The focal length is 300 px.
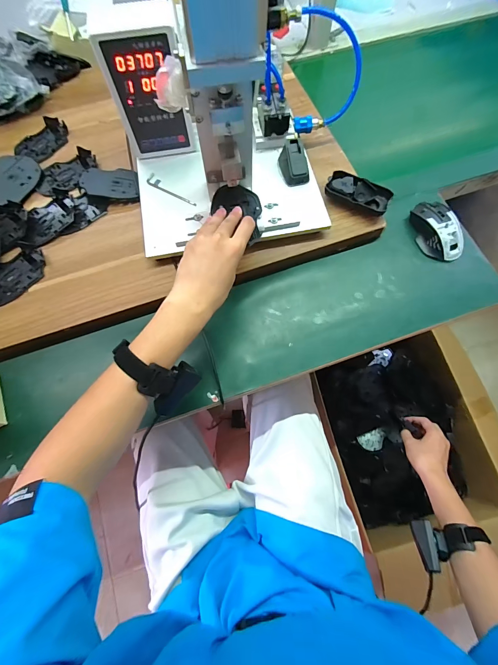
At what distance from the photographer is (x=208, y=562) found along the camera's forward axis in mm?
496

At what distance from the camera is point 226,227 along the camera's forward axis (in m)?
0.396

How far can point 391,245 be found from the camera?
0.535m

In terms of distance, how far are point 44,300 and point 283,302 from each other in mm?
380

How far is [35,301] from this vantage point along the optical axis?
0.472 meters

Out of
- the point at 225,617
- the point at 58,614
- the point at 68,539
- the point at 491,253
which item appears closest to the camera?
the point at 58,614

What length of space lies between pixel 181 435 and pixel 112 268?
334mm

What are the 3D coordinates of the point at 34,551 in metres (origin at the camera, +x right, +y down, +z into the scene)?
(-0.172, 0.176, 0.242)

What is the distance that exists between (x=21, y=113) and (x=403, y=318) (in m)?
0.837

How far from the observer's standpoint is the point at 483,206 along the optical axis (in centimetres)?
96.8

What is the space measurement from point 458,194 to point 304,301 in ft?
1.356

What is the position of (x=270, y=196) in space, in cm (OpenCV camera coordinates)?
(3.6, -22.7, 50.0)

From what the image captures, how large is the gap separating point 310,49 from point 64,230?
0.701 m

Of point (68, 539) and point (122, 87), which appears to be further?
point (122, 87)

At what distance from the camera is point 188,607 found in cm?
45.3

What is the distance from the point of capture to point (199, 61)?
0.260m

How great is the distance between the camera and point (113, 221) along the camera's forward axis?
52.2 centimetres

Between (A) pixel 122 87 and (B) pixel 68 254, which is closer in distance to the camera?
(A) pixel 122 87

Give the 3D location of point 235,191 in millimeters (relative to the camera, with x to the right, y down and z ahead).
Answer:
(-21, -212, 455)

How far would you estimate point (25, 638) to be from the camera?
0.655 feet

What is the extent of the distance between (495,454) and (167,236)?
93.2cm

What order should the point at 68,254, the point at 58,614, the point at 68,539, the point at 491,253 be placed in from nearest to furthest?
1. the point at 58,614
2. the point at 68,539
3. the point at 68,254
4. the point at 491,253
